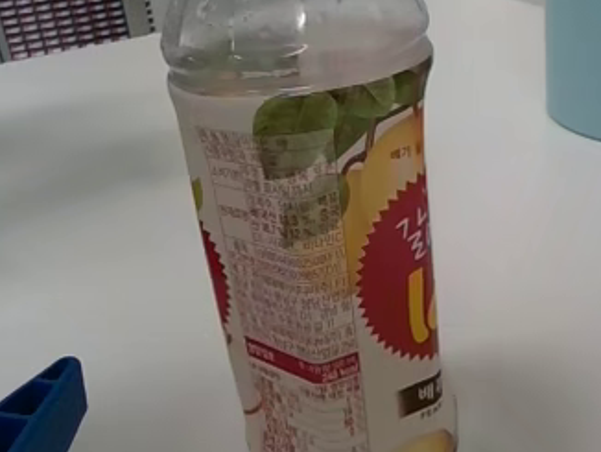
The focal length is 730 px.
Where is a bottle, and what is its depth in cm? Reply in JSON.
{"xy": [297, 72], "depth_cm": 15.5}
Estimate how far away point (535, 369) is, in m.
0.271
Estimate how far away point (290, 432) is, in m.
0.202
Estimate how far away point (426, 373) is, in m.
0.200
